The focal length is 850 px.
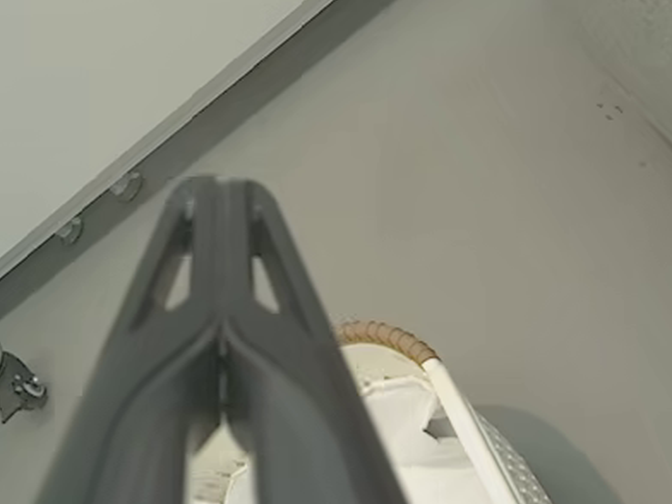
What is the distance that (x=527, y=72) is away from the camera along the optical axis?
2.302 feet

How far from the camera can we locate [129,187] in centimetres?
94.3

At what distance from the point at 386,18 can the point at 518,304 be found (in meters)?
0.360

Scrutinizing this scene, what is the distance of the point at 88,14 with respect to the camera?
729 mm

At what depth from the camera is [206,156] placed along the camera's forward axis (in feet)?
2.979

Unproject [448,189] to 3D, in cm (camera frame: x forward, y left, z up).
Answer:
(69.4, -8.7, 5.2)

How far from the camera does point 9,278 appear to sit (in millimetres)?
1024

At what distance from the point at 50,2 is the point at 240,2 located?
174 mm

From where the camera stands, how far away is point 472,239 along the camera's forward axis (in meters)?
0.659

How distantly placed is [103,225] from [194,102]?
22.3cm

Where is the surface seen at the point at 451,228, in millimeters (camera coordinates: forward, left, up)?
(674, -87, 20)

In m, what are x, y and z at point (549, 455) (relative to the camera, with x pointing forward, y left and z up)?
(0.555, -0.129, -0.123)

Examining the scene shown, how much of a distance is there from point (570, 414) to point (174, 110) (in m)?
0.474

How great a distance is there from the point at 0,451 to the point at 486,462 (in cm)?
66.8

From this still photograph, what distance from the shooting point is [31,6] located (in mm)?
708

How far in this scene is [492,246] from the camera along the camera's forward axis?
2.116 feet

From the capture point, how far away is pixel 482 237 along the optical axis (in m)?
0.653
